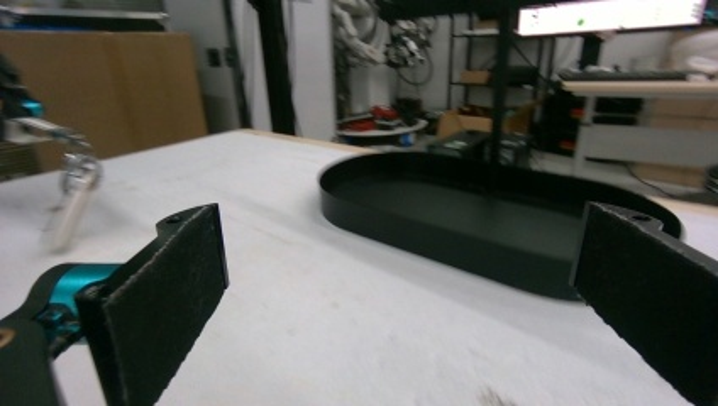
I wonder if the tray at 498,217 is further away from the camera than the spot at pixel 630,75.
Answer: no
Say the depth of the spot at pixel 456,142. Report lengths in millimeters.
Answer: approx. 1706 mm
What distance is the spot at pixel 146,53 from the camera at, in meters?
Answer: approx. 1.789 m
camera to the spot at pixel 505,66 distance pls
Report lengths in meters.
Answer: approx. 0.319 m
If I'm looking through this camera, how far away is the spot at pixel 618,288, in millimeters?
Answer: approx. 81 mm
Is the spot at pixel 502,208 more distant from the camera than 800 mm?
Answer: no
